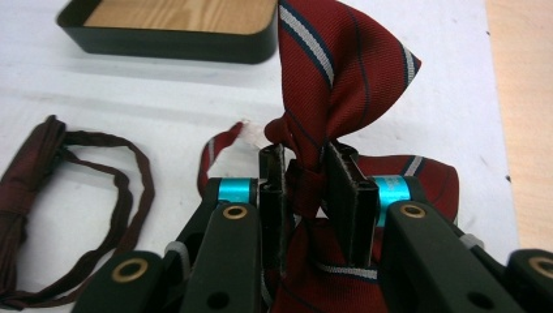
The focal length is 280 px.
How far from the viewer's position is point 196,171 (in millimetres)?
193

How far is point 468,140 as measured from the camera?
17.9cm

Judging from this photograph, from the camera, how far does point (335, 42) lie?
0.092m

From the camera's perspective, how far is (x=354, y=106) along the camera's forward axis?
0.108 metres

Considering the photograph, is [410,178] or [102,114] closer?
[410,178]

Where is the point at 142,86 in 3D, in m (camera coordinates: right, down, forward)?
(-0.113, -0.059, 0.238)

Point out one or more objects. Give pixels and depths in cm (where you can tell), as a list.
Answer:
- knot (307,187): 10.6 cm
- tray (162,44): 23.7 cm
- striped bow tie (339,59)

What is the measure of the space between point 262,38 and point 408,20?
128 mm

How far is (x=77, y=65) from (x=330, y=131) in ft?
0.870

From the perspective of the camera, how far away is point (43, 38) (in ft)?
0.944

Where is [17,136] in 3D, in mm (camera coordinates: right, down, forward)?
(-210, -16, 228)

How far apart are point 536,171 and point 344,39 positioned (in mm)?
163

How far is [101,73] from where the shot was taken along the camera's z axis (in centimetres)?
25.2

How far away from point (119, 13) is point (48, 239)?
21.7 cm

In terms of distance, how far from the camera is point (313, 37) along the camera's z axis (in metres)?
0.091

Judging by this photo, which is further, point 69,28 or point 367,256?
point 69,28

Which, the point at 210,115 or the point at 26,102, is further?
the point at 26,102

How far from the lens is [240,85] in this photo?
226mm
